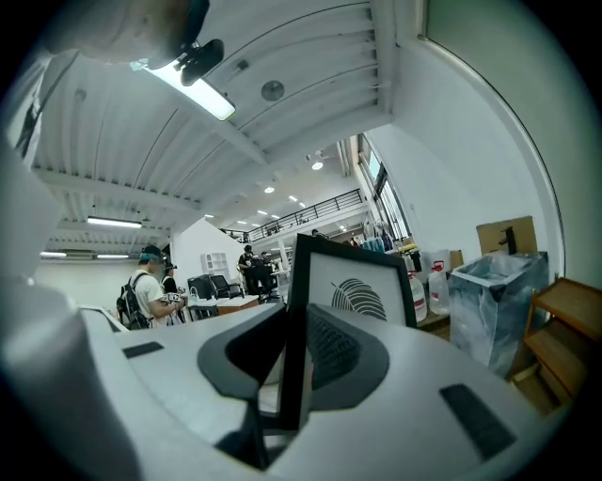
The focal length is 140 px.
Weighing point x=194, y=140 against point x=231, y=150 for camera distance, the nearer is point x=194, y=140.
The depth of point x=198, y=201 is 2.61 metres.
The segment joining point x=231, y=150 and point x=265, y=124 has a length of 0.62 metres.
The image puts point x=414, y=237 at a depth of 2.27 metres.
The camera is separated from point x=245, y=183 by 2.17 metres.
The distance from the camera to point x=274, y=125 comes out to 1.54 metres.
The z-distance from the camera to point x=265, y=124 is 1.49 metres.
